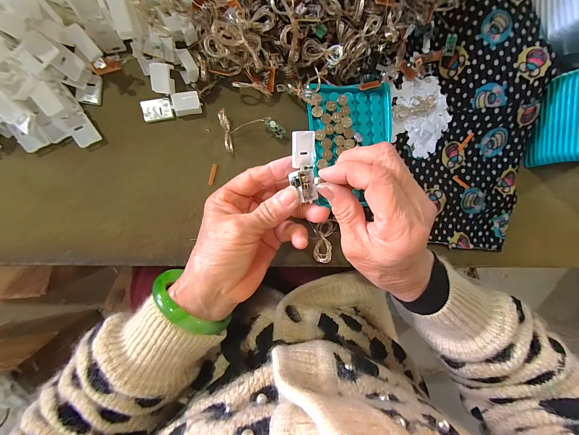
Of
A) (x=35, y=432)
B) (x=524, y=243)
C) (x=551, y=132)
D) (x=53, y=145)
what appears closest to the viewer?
(x=35, y=432)

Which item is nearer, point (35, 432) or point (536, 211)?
point (35, 432)

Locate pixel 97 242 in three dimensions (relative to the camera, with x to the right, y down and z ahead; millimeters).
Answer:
(-181, 24, 237)

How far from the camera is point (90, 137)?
0.234 meters

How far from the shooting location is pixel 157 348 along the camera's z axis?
0.201 m

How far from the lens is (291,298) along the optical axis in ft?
0.991

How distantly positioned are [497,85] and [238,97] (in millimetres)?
280

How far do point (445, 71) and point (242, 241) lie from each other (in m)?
0.303

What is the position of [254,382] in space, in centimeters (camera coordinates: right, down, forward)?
(-2.7, 12.9, 19.7)

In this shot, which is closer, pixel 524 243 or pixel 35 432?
pixel 35 432

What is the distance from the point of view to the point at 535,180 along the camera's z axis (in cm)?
32.8

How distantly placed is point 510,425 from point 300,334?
0.639 ft

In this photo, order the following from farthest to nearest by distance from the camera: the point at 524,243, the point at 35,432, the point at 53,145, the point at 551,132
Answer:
the point at 524,243 → the point at 551,132 → the point at 53,145 → the point at 35,432

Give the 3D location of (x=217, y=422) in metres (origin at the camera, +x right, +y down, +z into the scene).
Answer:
(-0.044, 0.126, 0.154)

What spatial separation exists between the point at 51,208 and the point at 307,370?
0.271 m

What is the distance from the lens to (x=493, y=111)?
0.280m

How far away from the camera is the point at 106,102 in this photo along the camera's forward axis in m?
0.240

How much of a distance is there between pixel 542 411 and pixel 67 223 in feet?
1.454

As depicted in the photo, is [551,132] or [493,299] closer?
[493,299]

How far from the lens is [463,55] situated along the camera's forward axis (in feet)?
0.910

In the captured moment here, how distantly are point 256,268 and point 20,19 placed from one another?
0.857 ft

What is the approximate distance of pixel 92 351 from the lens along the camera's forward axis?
0.207 m

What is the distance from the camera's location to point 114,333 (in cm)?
21.6
